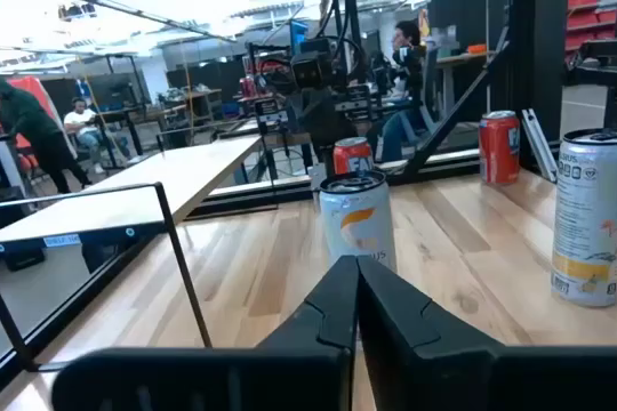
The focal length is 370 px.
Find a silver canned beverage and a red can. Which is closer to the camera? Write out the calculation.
Silver canned beverage: at (602, 152), depth ≈ 28.9 cm
Red can: at (498, 125), depth ≈ 64.7 cm
Depths: 28.9 < 64.7
Answer: silver canned beverage
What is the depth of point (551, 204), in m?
0.557
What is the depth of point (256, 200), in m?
0.772
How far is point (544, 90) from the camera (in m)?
1.092
